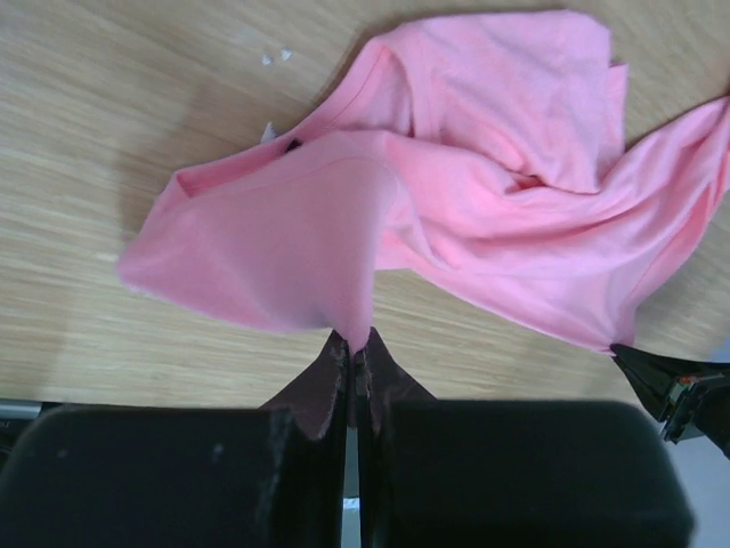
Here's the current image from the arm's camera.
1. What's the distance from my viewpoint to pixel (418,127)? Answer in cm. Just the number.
28.5
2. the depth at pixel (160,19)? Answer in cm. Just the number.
21.2
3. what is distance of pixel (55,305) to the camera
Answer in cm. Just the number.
26.6
